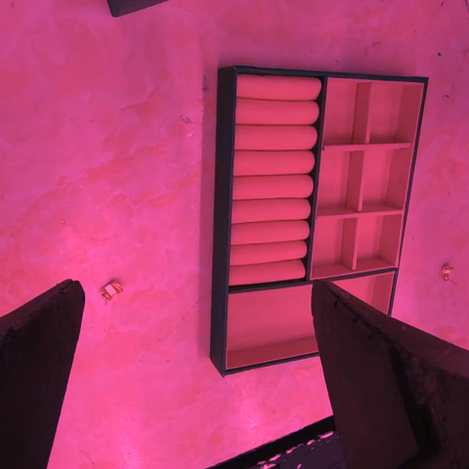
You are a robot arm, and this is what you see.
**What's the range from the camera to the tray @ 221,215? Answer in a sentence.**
The tray @ 221,215 sits about 29.0 cm away.

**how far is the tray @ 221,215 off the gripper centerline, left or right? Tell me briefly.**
Just about 1.7 cm to the right.

